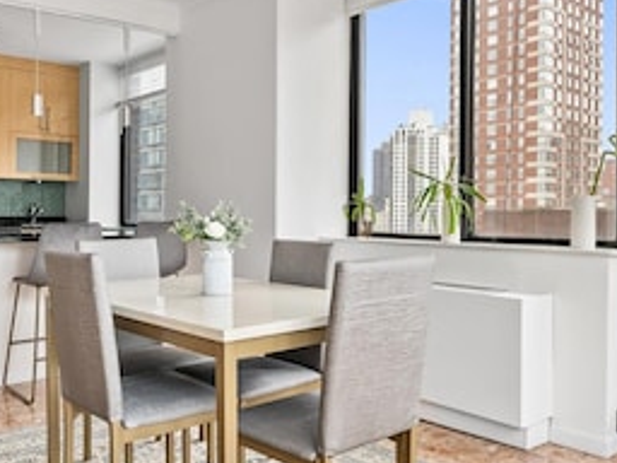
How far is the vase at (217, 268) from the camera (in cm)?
252.5
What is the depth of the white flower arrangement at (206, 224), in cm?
251.6
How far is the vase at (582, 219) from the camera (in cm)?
317.2
